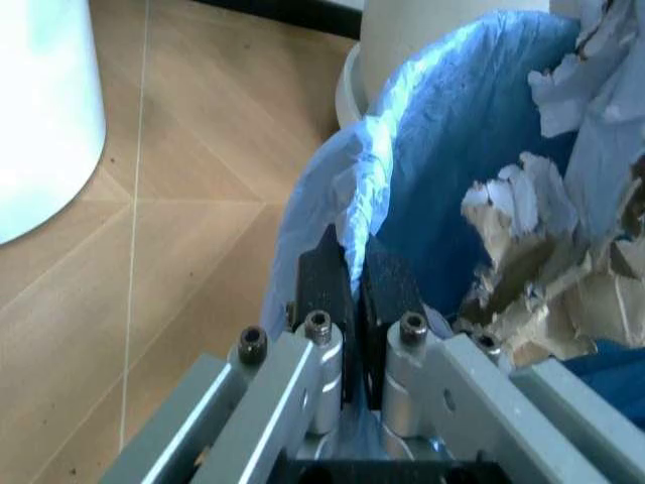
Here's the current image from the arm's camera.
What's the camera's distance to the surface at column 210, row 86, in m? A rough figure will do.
0.64 meters
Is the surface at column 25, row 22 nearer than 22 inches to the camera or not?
yes
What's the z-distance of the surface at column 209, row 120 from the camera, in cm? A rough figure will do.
60 centimeters
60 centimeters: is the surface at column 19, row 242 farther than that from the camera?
no
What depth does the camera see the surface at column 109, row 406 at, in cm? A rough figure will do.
36 centimeters
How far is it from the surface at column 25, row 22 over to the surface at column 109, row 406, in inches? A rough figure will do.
12 inches
